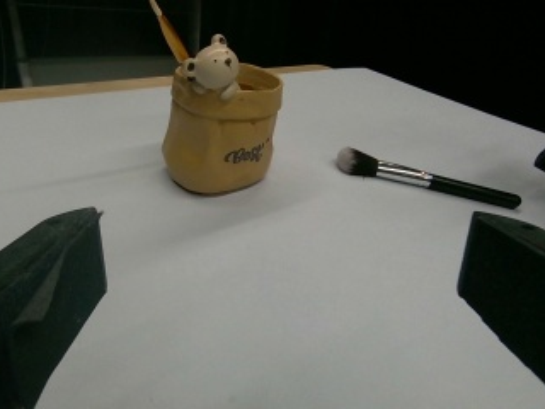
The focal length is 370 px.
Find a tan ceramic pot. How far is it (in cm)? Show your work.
Location: (220, 133)
Edge pixels: (168, 119), (271, 136)
Apparent span = sqrt((271 - 168)^2 + (136 - 119)^2) = 104 px
Physical span ≈ 7.4 cm
Distance = focal length * physical span / apparent span = 370 * 7.4 / 104 = 26.3 cm
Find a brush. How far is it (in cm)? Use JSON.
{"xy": [356, 164], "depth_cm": 31.8}
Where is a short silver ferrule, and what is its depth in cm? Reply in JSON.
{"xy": [390, 171], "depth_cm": 31.8}
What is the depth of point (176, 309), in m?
0.183
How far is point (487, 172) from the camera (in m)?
0.365
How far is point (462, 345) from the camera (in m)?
0.188
